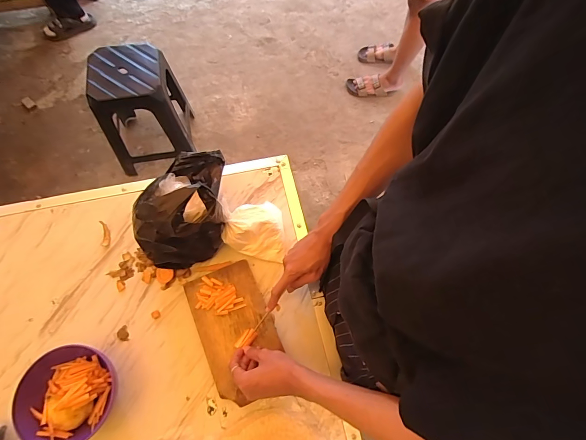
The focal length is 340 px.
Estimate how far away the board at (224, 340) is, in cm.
63.9
